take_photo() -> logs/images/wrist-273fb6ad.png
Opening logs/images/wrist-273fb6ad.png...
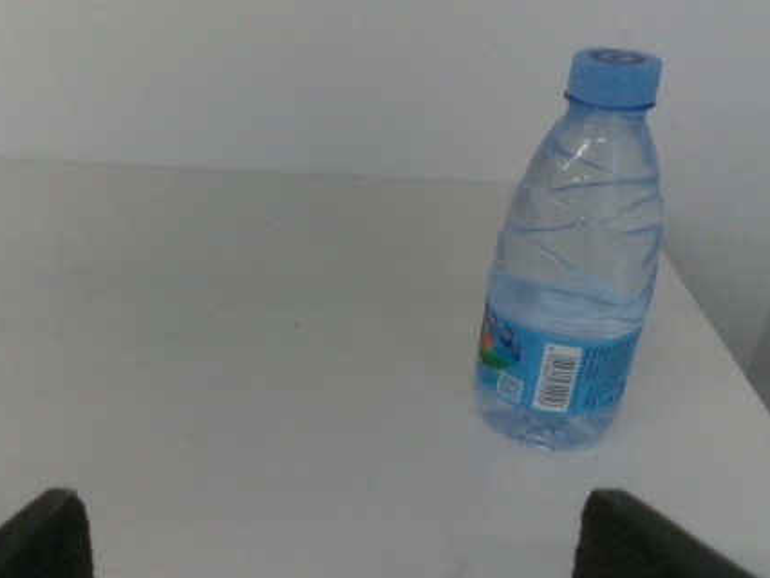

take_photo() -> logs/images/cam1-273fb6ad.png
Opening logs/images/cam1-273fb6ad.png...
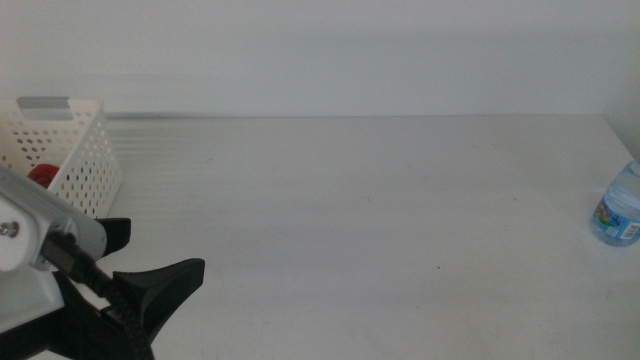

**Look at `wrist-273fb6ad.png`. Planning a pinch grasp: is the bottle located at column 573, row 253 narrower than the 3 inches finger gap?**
Yep.

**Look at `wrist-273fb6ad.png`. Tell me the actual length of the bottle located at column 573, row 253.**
It measures roughly 6.5 inches.

